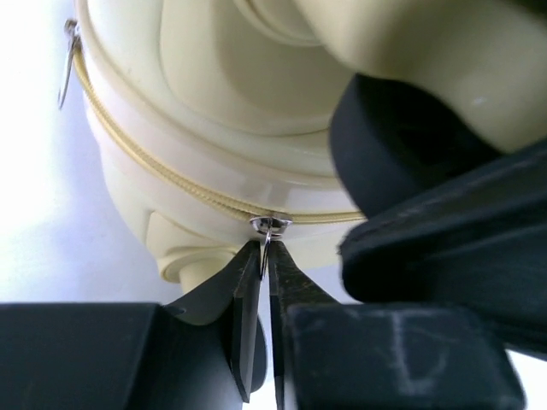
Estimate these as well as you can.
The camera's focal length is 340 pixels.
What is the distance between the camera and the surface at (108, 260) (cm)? 20.2 centimeters.
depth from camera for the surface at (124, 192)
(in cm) 15.6 centimeters.
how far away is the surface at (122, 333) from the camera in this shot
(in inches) 1.2 inches.
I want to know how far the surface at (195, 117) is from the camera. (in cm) 10.5 centimeters.
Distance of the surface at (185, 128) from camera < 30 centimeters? Yes.
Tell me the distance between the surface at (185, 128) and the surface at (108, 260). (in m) 0.132 meters.
